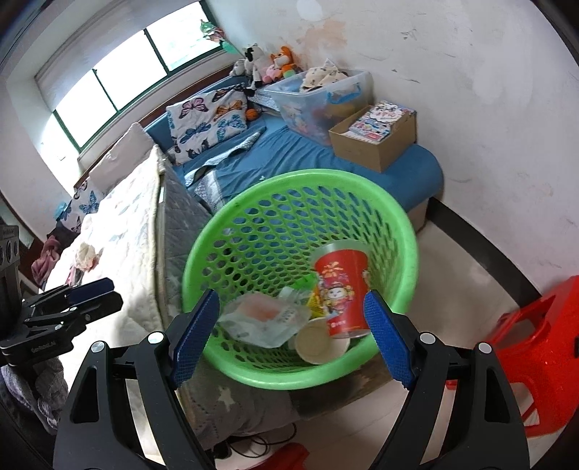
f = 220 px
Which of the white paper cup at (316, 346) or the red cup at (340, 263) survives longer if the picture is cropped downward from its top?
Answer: The white paper cup.
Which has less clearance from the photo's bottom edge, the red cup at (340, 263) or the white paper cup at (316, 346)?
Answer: The white paper cup.
